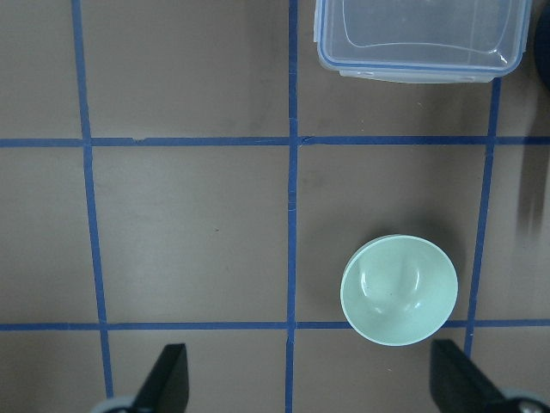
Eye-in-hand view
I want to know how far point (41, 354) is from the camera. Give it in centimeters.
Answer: around 52.3cm
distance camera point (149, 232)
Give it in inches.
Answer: around 19.3in
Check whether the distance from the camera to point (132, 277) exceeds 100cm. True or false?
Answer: false
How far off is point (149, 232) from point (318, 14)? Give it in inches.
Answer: around 12.2in
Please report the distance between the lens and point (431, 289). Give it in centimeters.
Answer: around 48.3cm
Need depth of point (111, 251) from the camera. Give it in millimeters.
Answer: around 495mm
